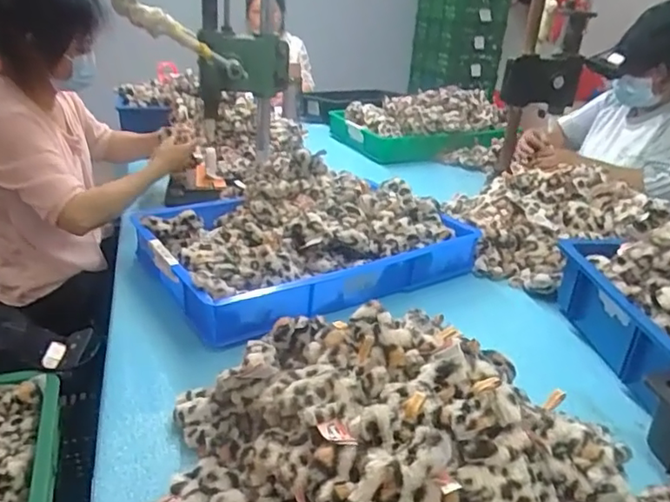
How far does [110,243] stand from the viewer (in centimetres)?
141.3

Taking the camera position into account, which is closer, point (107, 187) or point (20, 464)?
point (20, 464)

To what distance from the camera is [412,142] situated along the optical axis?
1786 mm

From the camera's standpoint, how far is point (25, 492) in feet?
2.18

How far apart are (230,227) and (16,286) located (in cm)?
53.5

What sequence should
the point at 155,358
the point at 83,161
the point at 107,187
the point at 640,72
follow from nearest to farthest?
the point at 155,358 → the point at 107,187 → the point at 83,161 → the point at 640,72

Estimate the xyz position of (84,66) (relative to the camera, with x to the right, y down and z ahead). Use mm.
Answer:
(-529, -390, 1161)

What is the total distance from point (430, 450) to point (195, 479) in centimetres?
24.7

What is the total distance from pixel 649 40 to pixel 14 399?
164.0cm

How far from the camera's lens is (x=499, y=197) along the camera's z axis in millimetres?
1249

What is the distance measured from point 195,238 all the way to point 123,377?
12.98 inches

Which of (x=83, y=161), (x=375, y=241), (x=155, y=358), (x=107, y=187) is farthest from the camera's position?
(x=83, y=161)

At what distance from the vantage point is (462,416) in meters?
0.53

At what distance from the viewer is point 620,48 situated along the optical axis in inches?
61.25

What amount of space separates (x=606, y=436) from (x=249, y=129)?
1.18m

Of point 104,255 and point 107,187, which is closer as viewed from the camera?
point 107,187

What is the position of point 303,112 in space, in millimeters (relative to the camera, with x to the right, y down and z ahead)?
(-129, -564, 2281)

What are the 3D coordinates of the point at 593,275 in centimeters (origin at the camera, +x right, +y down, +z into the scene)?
(39.2, 3.8, 87.7)

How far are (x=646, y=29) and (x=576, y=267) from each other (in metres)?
0.92

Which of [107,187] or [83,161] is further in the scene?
[83,161]

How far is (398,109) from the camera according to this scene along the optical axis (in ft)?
6.14

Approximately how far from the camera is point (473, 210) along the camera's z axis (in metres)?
1.26

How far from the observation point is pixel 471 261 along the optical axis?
109.6cm
